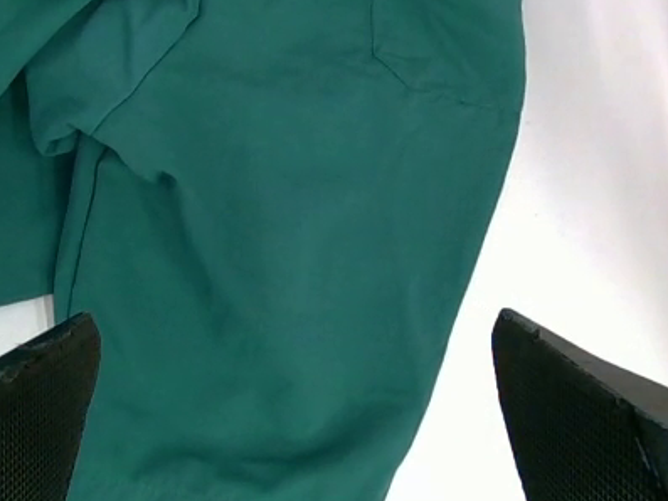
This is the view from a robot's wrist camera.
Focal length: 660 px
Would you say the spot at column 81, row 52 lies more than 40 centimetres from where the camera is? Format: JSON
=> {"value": false}
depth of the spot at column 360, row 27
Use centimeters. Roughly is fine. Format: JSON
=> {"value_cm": 35}
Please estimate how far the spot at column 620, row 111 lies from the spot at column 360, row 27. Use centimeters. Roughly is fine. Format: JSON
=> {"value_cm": 21}
